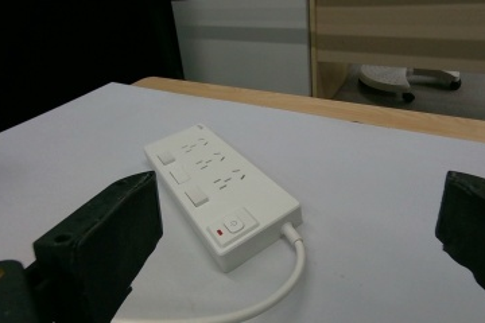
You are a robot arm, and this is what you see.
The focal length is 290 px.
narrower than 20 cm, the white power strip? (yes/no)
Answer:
yes
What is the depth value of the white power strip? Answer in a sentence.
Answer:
The white power strip sits 26.6 cm from the camera.
